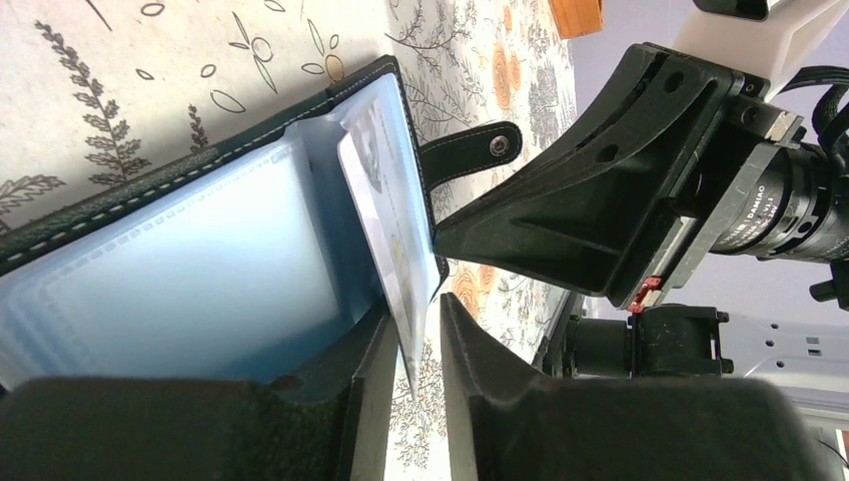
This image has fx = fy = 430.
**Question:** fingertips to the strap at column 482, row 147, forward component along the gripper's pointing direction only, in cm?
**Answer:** 7.2

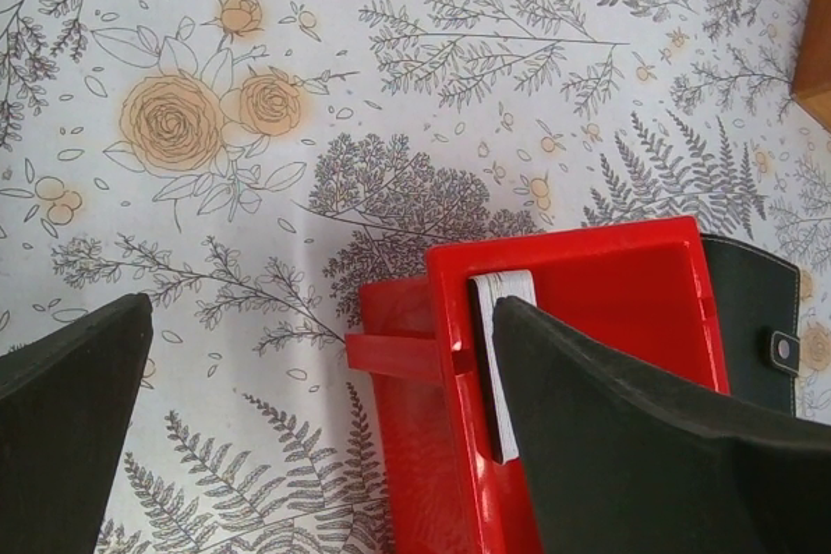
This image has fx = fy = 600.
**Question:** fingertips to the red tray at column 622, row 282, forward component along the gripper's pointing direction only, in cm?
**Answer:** 5.6

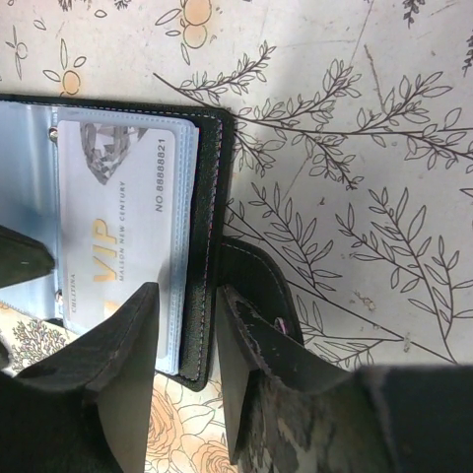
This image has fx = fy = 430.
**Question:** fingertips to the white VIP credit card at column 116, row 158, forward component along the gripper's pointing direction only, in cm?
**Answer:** 3.9

